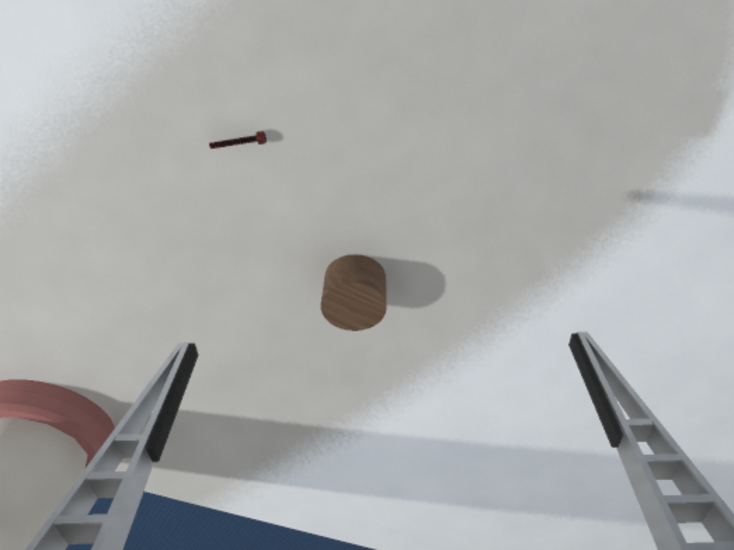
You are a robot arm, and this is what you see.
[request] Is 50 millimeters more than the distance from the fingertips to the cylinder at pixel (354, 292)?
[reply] no
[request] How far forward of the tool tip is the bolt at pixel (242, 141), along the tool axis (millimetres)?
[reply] approx. 108 millimeters
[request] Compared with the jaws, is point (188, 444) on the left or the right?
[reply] left
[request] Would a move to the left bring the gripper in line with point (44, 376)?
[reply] yes
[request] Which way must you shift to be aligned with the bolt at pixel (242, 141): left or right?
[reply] left
